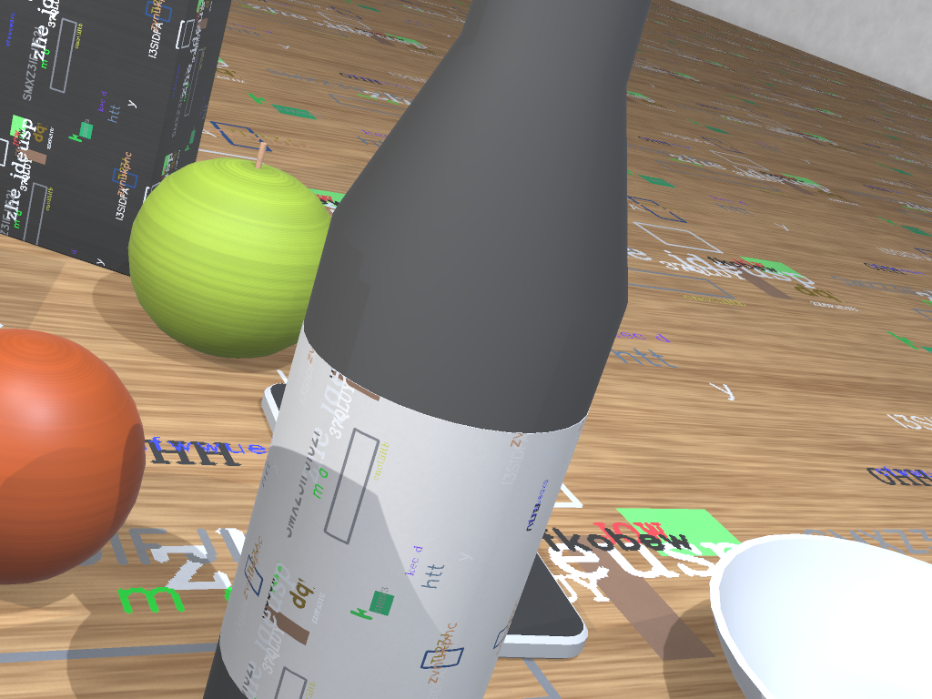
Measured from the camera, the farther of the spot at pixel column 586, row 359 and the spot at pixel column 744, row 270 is the spot at pixel column 744, row 270.
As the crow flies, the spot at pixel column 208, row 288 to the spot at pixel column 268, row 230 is 3.1 centimetres.
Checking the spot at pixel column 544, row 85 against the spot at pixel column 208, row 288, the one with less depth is the spot at pixel column 544, row 85.
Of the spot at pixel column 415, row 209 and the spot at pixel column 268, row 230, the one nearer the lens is the spot at pixel column 415, row 209.
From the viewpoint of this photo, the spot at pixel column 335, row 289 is 22.3 centimetres away.
